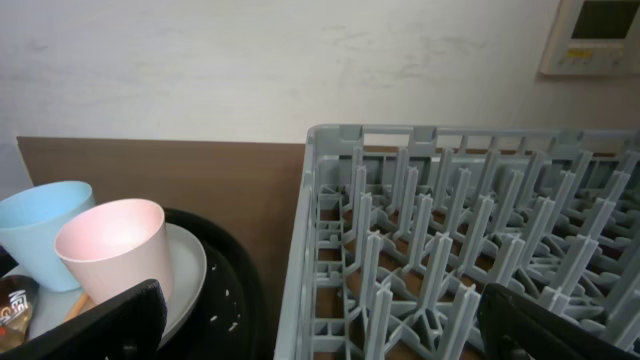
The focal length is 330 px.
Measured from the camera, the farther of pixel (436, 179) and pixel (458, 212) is pixel (436, 179).
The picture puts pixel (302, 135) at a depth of 62.4cm.
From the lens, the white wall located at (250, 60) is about 56.6cm away.
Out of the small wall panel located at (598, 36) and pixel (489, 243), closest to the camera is pixel (489, 243).
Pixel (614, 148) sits 43.6cm from the camera.
